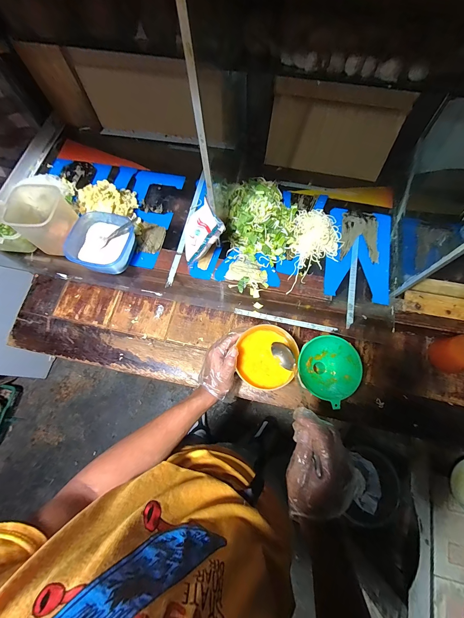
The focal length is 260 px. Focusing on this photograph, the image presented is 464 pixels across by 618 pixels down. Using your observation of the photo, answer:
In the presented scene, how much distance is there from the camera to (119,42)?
0.436 metres

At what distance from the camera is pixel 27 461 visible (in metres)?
1.358

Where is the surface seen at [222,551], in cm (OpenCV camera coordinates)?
(-1.0, 26.9, 29.0)

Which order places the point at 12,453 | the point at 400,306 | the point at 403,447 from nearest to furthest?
the point at 400,306 → the point at 403,447 → the point at 12,453

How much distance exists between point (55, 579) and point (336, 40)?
2.002ft

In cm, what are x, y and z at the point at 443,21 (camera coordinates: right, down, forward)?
(31.7, -43.2, 39.3)

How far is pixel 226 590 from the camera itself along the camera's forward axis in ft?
0.804

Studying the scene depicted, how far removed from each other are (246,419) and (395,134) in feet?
4.258

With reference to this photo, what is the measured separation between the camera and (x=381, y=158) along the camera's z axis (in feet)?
1.891

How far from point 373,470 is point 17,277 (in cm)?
175.5

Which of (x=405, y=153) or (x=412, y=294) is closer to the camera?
(x=412, y=294)

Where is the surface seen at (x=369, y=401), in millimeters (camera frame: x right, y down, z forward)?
(307, 207, 583)

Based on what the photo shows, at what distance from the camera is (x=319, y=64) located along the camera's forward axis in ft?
1.087

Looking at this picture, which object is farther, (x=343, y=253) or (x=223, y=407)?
(x=223, y=407)

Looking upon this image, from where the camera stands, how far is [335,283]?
1.765ft

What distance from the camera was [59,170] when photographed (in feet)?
2.177

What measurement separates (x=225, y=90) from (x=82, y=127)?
42.9 cm

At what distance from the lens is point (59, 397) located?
1457mm

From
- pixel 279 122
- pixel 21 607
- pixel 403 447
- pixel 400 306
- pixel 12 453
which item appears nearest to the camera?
pixel 21 607

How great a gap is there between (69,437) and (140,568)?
148.4 centimetres

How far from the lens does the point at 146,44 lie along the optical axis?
18.97 inches

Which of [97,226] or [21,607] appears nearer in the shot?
[21,607]

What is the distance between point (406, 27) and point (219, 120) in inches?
14.26
